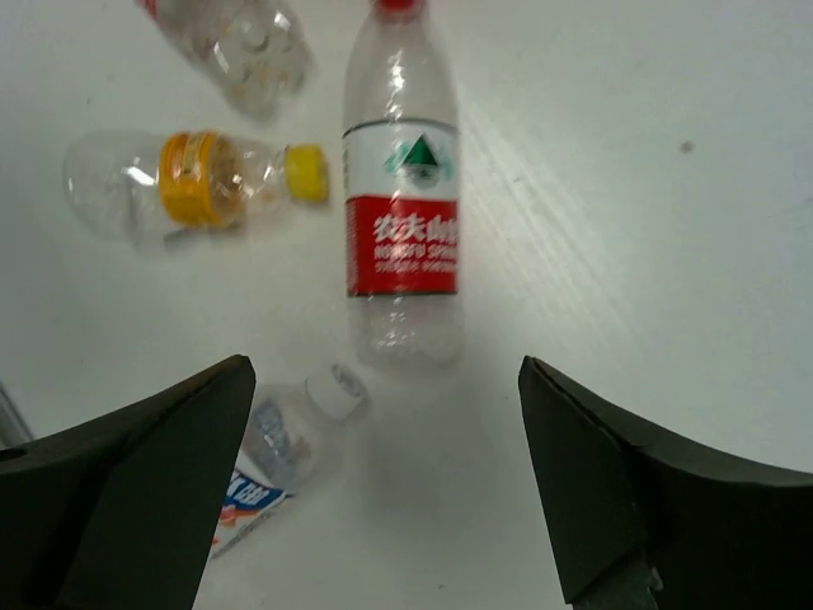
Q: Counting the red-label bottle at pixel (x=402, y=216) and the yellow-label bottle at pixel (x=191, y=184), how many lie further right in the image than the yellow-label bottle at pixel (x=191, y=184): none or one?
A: one
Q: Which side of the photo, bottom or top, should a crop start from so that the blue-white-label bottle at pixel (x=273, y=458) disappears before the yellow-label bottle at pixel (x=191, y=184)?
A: bottom
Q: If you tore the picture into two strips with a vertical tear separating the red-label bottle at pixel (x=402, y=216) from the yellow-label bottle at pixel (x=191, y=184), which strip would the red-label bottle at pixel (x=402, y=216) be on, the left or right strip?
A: right
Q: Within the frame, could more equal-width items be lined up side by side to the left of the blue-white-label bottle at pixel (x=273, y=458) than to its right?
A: no
